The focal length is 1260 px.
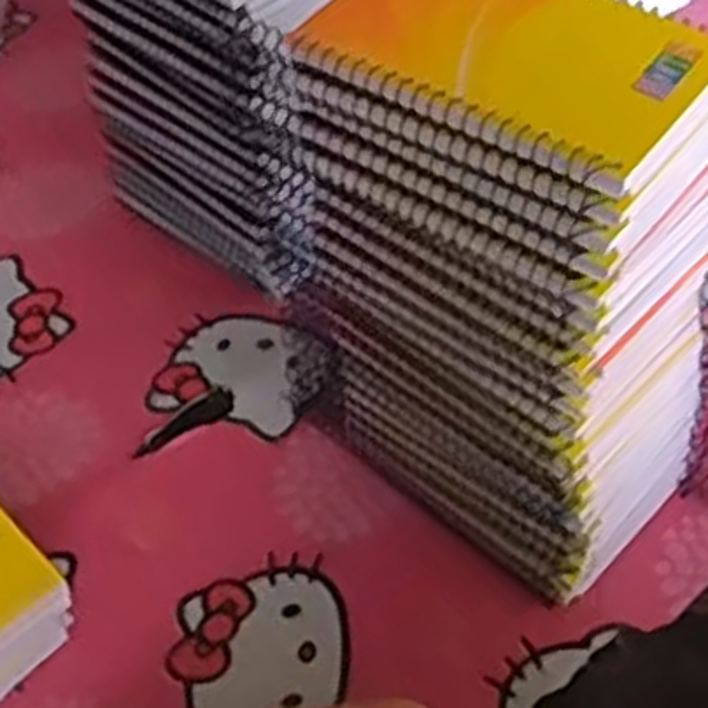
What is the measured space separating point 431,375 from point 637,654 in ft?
0.48

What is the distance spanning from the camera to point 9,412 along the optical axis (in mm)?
638

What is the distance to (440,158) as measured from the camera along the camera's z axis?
1.328 feet

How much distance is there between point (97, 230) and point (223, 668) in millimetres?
281

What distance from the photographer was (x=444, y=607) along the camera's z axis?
1.802ft

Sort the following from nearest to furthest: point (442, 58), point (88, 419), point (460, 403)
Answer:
point (442, 58) < point (460, 403) < point (88, 419)

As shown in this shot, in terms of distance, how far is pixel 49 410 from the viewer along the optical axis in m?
0.64

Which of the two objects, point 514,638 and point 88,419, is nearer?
point 514,638

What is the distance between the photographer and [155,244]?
710mm

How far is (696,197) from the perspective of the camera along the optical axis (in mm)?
454

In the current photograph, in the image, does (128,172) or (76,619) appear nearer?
(76,619)

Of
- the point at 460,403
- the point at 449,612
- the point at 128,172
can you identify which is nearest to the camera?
the point at 460,403

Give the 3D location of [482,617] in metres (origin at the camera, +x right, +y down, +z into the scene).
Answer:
(0.055, 0.111, 0.544)

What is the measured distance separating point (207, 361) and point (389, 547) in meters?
0.14

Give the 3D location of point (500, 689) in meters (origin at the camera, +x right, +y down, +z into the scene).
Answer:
(0.060, 0.135, 0.522)

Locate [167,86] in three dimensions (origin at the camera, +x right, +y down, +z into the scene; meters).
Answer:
(-0.090, -0.130, 0.620)

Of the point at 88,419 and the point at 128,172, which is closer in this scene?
the point at 88,419

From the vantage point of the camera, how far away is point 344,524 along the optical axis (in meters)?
0.58

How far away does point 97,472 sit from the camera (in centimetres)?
61.0

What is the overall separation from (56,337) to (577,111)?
36.3cm

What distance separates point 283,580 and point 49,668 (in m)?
0.10

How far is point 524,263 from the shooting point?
40.8 cm

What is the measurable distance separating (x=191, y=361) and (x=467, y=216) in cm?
26.7
